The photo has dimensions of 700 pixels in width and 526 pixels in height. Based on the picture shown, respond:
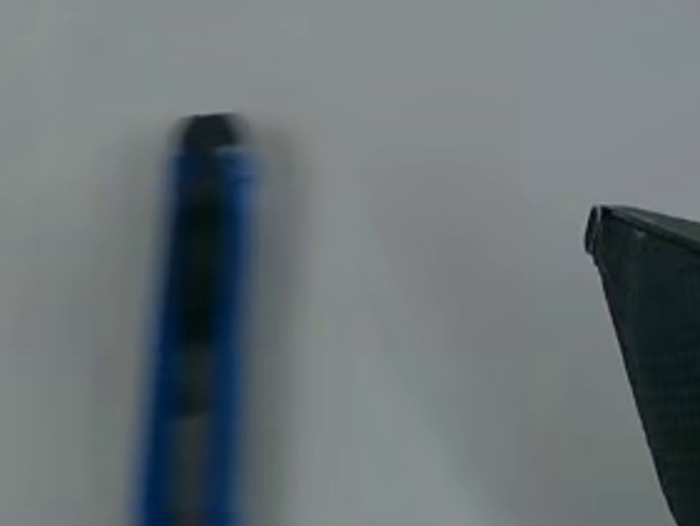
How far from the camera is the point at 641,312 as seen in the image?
0.327 ft

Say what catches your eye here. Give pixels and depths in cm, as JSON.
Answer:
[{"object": "blue cutter", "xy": [193, 427], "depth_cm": 15.9}]

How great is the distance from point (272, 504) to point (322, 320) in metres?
0.03

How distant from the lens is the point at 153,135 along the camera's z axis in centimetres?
18.9

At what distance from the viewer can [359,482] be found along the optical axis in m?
0.15

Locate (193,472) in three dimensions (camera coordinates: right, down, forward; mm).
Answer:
(-25, 32, 155)

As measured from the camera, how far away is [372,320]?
165 millimetres

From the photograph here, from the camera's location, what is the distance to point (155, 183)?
0.18m

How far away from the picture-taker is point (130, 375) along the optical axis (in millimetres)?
162

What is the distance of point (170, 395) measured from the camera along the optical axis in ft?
0.53

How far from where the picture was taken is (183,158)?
0.605 feet

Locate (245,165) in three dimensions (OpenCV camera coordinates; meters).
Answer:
(-0.020, -0.018, 0.183)
